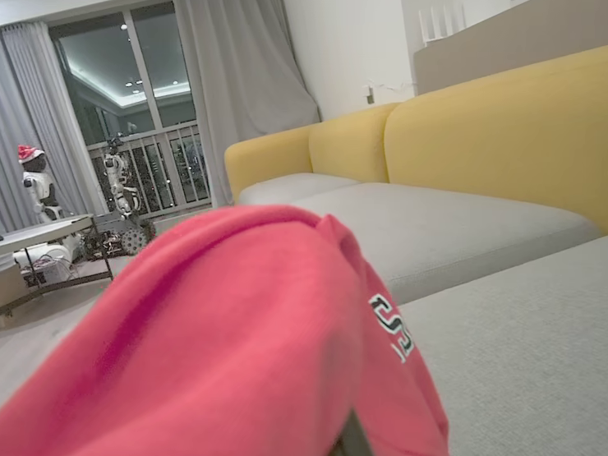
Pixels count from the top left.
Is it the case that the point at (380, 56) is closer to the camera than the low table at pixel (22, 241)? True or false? false
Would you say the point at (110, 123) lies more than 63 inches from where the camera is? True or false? true
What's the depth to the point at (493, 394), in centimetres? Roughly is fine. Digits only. 43
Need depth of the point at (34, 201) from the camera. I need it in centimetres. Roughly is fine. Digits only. 313
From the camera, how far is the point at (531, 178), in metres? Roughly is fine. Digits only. 1.14
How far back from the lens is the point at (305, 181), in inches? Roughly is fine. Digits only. 94
